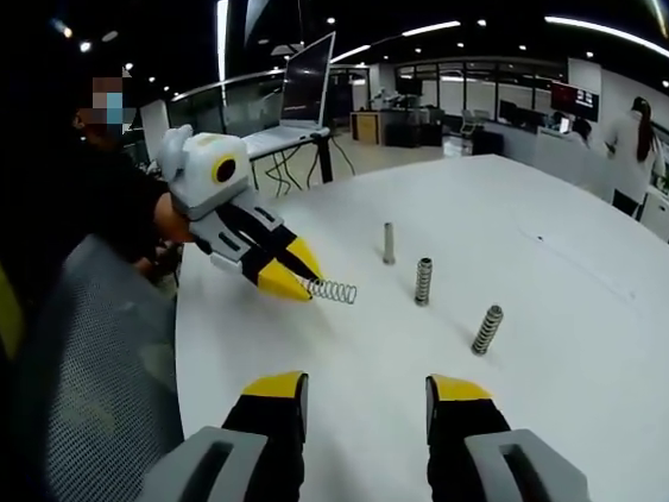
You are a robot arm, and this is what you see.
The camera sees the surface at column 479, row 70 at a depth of 4.03 metres.
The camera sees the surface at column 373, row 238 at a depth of 0.40 metres.
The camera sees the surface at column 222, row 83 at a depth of 4.85 metres.
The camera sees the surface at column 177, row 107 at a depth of 4.70 metres.
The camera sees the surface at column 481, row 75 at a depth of 4.06 metres.
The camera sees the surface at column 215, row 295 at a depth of 0.33 metres.
